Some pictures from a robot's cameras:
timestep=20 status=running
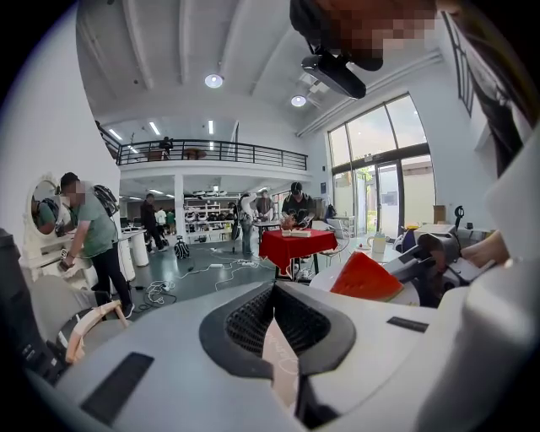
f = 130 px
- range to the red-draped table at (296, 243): 1.3 m
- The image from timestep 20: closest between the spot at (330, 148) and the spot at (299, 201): the spot at (299, 201)
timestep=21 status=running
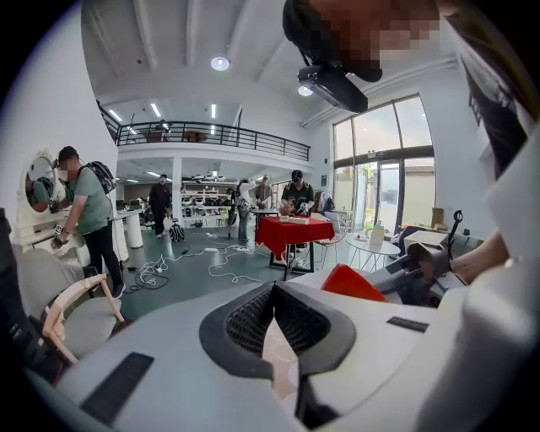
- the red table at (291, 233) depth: 1.3 m
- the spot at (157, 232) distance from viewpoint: 2.6 m
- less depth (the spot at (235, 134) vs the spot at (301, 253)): the spot at (301, 253)
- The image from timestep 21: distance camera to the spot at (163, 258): 1.7 m
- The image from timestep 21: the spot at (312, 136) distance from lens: 5.0 m
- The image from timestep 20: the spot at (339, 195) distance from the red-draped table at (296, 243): 4.2 m
